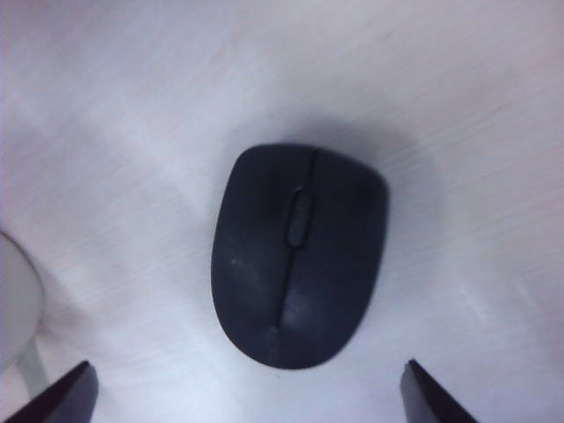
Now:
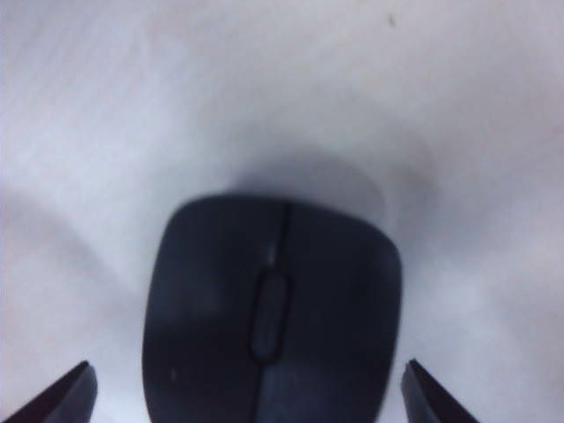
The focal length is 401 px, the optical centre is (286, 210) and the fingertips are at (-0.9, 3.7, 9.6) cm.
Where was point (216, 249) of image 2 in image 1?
[266, 177]
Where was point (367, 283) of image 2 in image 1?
[365, 206]
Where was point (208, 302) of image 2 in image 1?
[259, 213]
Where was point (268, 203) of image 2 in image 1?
[302, 147]
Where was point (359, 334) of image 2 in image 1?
[357, 240]
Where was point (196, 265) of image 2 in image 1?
[252, 189]
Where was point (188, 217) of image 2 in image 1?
[248, 157]
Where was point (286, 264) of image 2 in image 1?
[312, 188]
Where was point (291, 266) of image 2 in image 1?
[316, 189]
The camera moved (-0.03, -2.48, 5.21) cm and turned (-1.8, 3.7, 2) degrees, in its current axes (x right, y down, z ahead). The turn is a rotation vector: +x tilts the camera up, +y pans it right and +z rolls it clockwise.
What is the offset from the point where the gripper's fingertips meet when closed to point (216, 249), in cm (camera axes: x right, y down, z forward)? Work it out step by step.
Same point in image 1: (266, 177)
Lens distortion: small
Corrected for the turn = (266, 177) rotated by (1.8, -3.7, -2) degrees = (238, 165)
Parallax in y = 165 − 249 = -84 px
Pixels from centre = 165 − 210 = -45 px
Depth = (focal length × move down − pixels from centre × move ahead) ÷ parallax = (401 × (-2.48) − (-45) × 5.21) ÷ (-84) = (-994.48 − (-234.45)) ÷ (-84) = -760.03 ÷ (-84) = 9.0 cm
Right of the camera = (x − centre x) × depth ÷ focal length = (216 − 286) × 9.0 ÷ 401 = -1.6 cm
Down from the camera = (y − centre y) × depth ÷ focal length = (249 − 210) × 9.0 ÷ 401 = 0.9 cm
From the fingertips = (right, down, depth) − fingertips = (-1.6, 0.9, 9.0) − (-0.9, 3.7, 9.6) = (-0.7, -2.8, -0.6) cm
If I closed now, would that point be between the fingertips? no
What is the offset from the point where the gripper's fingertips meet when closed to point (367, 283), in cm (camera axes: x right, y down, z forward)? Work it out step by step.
Same point in image 1: (365, 206)
Lens distortion: small
Corrected for the turn = (365, 206) rotated by (1.8, -3.7, -2) degrees = (338, 191)
Parallax in y = 191 − 283 = -92 px
Pixels from centre = 191 − 210 = -19 px
Depth = (focal length × move down − pixels from centre × move ahead) ÷ parallax = (401 × (-2.48) − (-19) × 5.21) ÷ (-92) = (-994.48 − (-98.99)) ÷ (-92) = -895.49 ÷ (-92) = 9.7 cm
Right of the camera = (x − centre x) × depth ÷ focal length = (367 − 286) × 9.7 ÷ 401 = 2.0 cm
Down from the camera = (y − centre y) × depth ÷ focal length = (283 − 210) × 9.7 ÷ 401 = 1.8 cm
From the fingertips = (right, down, depth) − fingertips = (2.0, 1.8, 9.7) − (-0.9, 3.7, 9.6) = (2.9, -1.9, 0.1) cm
If I closed now, would that point be between the fingertips? maybe
